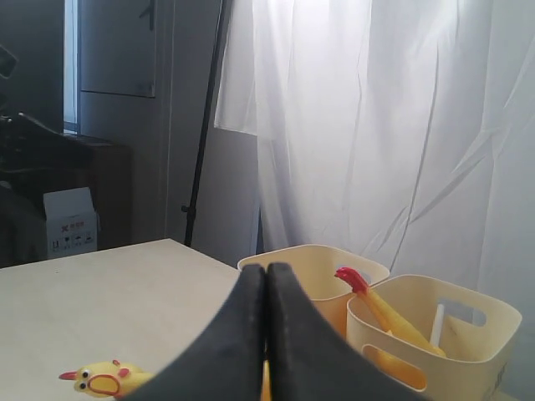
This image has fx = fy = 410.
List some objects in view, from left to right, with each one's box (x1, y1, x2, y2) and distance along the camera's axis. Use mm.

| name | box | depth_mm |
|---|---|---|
| white cardboard box | [43, 187, 98, 259] | 1675 |
| yellow rubber chicken | [59, 360, 154, 399] | 465 |
| white plastic curtain | [216, 0, 535, 399] | 871 |
| beige plastic basket | [238, 245, 390, 337] | 785 |
| yellow rubber chicken | [335, 267, 446, 389] | 512 |
| beige plastic basket | [347, 275, 522, 401] | 629 |

